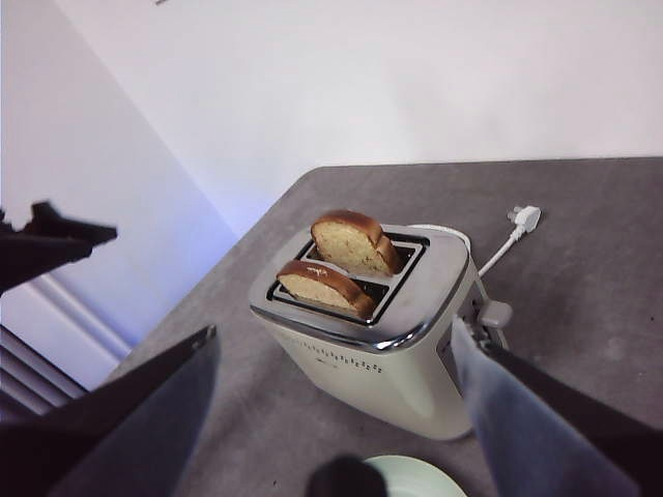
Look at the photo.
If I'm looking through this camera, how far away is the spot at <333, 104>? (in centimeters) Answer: 101 centimetres
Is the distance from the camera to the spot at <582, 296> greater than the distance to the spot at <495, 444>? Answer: Yes
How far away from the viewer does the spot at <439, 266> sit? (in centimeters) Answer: 44 centimetres
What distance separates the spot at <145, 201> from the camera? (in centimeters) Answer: 151 centimetres
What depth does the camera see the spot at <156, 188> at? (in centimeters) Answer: 152 centimetres
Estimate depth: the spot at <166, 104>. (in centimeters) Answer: 140 centimetres
